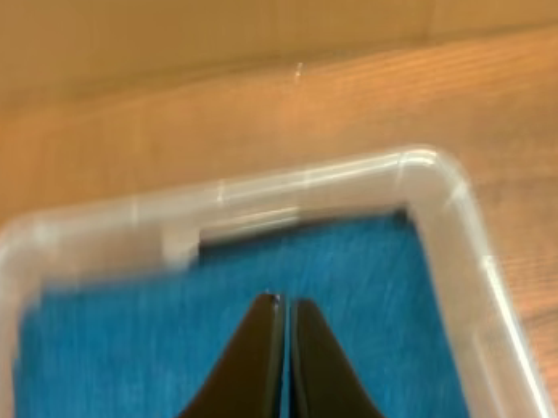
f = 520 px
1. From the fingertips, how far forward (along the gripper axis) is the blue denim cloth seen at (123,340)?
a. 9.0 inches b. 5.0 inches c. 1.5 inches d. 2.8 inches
b. 5.0 inches
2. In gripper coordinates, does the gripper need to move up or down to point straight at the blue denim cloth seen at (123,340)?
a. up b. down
b. down
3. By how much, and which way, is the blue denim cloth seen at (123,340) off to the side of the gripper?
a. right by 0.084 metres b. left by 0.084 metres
b. left by 0.084 metres
